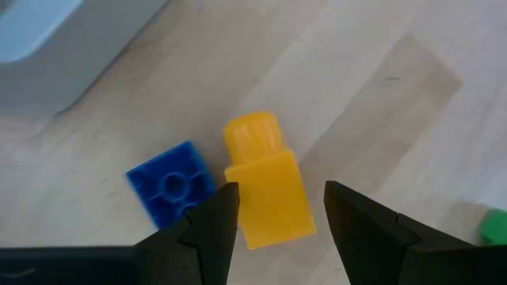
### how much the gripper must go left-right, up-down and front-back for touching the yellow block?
0.6 cm left, 0.2 cm up and 0.1 cm back

